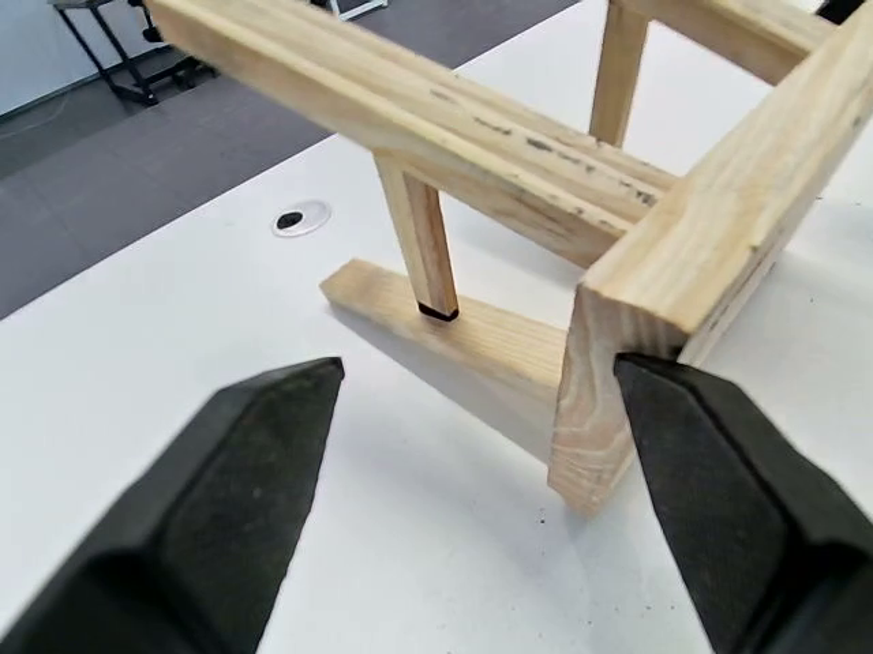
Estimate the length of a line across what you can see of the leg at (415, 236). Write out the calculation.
Real span: about 2.5 cm
Opposite edges: (399, 241), (444, 228)
Span in pixels = sqrt((444 - 399)^2 + (241 - 228)^2) = 47 px
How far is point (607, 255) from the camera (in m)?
0.091
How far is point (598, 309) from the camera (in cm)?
9.0
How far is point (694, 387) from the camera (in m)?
0.069
